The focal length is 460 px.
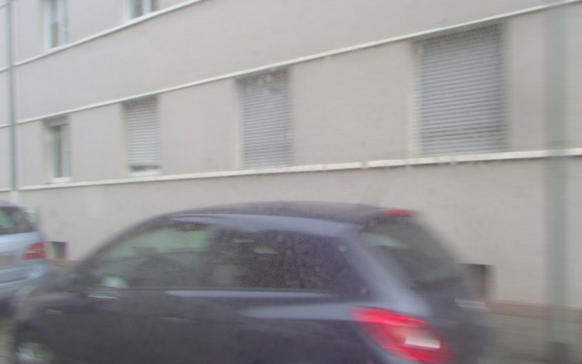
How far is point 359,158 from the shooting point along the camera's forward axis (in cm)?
636

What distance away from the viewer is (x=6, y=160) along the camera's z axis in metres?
12.7

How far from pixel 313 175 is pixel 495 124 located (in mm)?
2648

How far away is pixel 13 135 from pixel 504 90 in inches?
459

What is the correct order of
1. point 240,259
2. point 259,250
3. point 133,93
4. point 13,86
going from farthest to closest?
point 13,86 > point 133,93 > point 240,259 > point 259,250

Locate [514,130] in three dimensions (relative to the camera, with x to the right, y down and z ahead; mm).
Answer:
(2601, -575, 5147)

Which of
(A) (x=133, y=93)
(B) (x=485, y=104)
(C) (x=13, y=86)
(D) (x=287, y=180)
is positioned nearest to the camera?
(B) (x=485, y=104)

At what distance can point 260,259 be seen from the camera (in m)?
3.05

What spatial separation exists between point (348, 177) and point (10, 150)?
10115 mm

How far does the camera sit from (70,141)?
35.4 ft

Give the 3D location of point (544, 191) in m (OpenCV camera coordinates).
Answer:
(2.88, 0.10, 4.96)

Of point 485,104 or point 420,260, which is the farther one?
point 485,104

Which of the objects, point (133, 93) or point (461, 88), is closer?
point (461, 88)

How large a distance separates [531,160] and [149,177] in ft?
22.9

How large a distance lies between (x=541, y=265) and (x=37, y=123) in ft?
37.6

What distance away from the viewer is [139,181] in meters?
9.23

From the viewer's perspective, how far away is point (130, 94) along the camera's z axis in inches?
373

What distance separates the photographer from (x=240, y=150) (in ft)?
26.0

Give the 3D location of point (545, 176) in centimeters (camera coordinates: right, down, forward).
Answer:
(288, -6, 496)

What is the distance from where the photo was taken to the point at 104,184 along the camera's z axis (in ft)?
32.6

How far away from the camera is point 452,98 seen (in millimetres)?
5765

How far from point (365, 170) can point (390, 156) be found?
0.43 meters

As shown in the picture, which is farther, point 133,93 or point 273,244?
point 133,93
